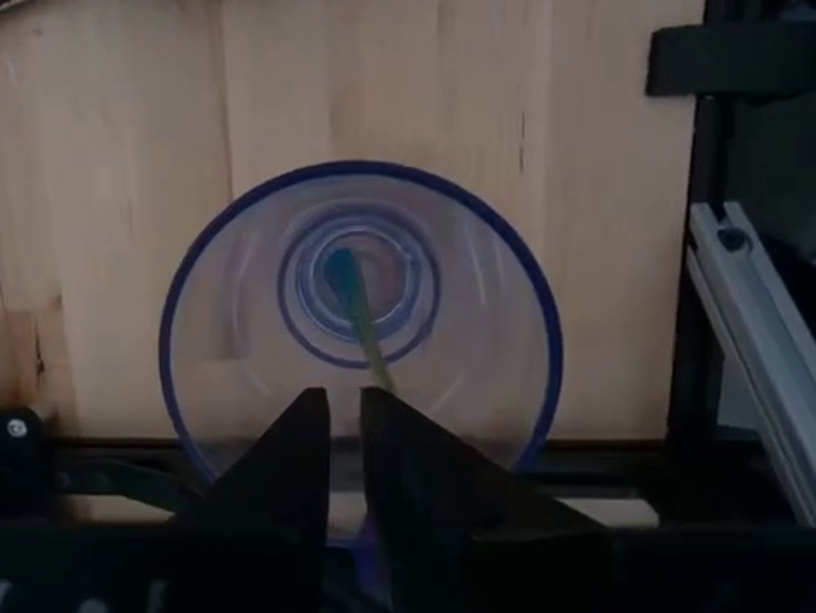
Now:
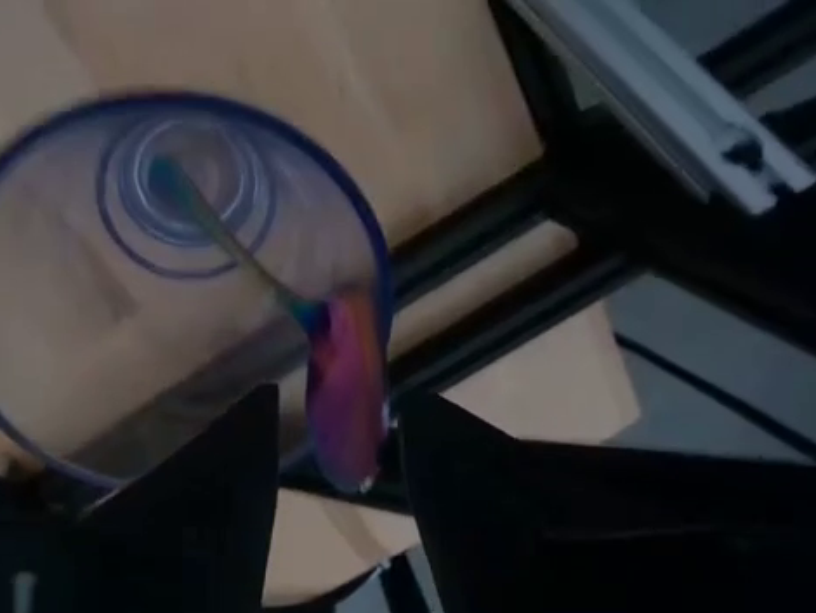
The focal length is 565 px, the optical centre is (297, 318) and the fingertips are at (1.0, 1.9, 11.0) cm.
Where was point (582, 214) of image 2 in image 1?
[679, 510]
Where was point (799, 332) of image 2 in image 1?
out of view
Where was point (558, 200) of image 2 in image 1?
[661, 489]
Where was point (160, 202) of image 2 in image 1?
[326, 285]
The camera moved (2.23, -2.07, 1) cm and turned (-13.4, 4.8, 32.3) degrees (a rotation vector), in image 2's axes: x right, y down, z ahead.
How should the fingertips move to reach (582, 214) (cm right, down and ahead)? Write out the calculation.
In image 1: (679, 510)
Lens distortion: small
Corrected for the turn = (679, 510) rotated by (13.4, -4.8, -32.3) degrees = (618, 168)
Shift in y = 168 − 214 = -46 px
Pixels from centre = 168 − 318 = -150 px
Depth = (focal length × move down − pixels from centre × move ahead) ÷ shift = (565 × (-2.07) − (-150) × 1) ÷ (-46) = (-1169.55 − (-150)) ÷ (-46) = -1019.55 ÷ (-46) = 22.2 cm
Right of the camera = (x − centre x) × depth ÷ focal length = (582 − 297) × 22.2 ÷ 565 = 11.2 cm
Down from the camera = (y − centre y) × depth ÷ focal length = (214 − 318) × 22.2 ÷ 565 = -4.1 cm
From the fingertips = (right, down, depth) − fingertips = (11.2, -4.1, 22.2) − (1.0, 1.9, 11.0) = (10.2, -6.0, 11.2) cm
Between the fingers? no
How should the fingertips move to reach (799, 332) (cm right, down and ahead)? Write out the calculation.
In image 1: out of view, so can't triangulate
Depth by eye ≈ 14.8 cm
Right of the camera ≈ 13.3 cm
Down from the camera ≈ 0.4 cm
From the fingertips = (right, down, depth) − fingertips = (13.3, 0.4, 14.8) − (1.0, 1.9, 11.0) = (12.3, -1.5, 3.8) cm
Between the fingers? no
